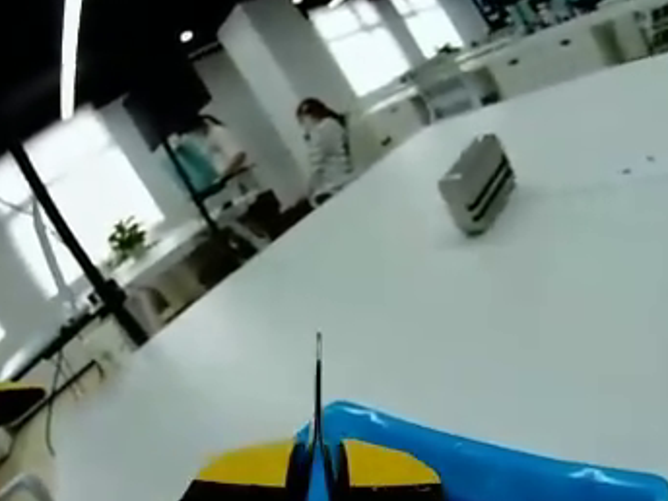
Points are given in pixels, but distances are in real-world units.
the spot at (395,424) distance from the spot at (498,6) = 228 in
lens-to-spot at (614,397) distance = 6 in
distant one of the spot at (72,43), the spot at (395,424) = the spot at (72,43)
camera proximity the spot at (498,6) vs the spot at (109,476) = the spot at (109,476)
